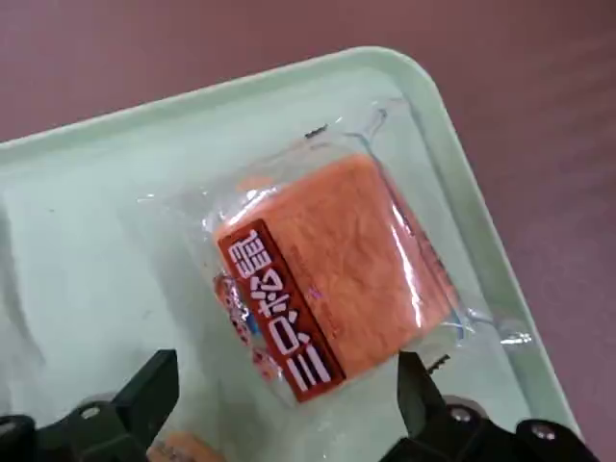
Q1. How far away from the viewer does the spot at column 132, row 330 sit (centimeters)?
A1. About 17.1 cm.

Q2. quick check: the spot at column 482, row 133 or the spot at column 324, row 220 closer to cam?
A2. The spot at column 324, row 220.

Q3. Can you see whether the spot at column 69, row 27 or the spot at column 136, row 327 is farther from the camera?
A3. The spot at column 69, row 27.

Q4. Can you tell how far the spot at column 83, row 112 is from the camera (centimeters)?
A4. About 19.1 cm.

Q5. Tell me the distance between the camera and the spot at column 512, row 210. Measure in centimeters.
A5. About 18.7 cm.

